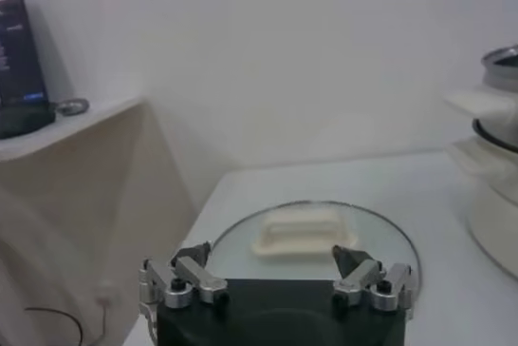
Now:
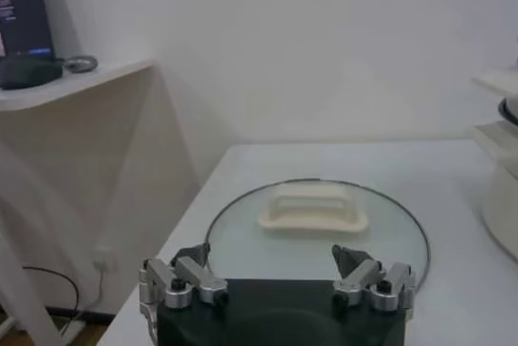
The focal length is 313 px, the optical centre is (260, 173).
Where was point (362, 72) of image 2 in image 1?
[345, 93]
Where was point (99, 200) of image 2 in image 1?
[98, 235]
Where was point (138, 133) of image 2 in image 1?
[133, 167]
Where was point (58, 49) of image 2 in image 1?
[51, 93]
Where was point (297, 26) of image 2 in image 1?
[278, 54]
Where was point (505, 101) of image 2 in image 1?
[477, 118]
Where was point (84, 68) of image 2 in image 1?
[77, 111]
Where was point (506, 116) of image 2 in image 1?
[479, 132]
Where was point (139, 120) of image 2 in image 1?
[134, 154]
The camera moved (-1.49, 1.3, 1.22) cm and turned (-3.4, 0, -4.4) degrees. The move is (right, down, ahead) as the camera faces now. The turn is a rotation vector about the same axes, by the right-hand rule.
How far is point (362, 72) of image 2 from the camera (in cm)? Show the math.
In image 1: (345, 93)
Lens distortion: small
With the camera's turn undone = (345, 93) rotated by (3.4, 0, 4.4) degrees = (353, 80)
Disparity in x = 353 - 362 = -9 px, too small to triangulate
Depth ≈ 61.9 cm
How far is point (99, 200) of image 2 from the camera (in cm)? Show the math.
In image 1: (98, 235)
Lens distortion: small
With the camera's turn undone = (98, 235) rotated by (3.4, 0, 4.4) degrees = (96, 203)
Disparity in x = 96 - 99 = -3 px, too small to triangulate
Depth ≈ 93.8 cm
